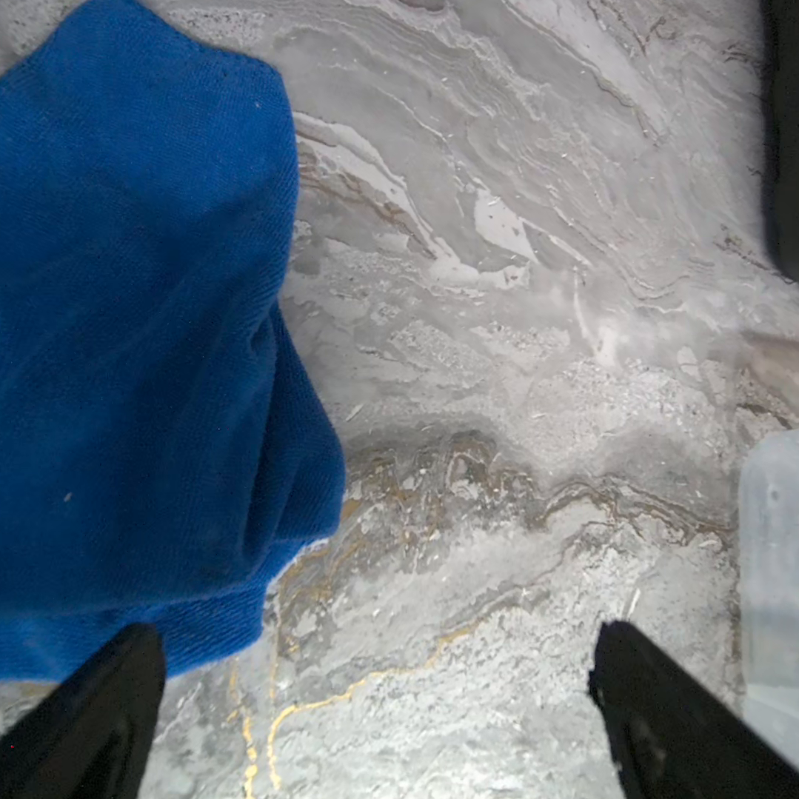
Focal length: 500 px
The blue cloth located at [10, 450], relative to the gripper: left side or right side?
Left
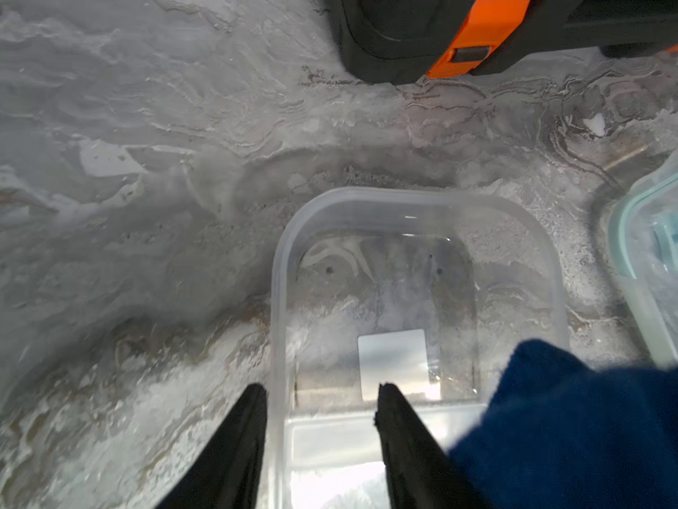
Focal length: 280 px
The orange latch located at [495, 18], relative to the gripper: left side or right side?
Right
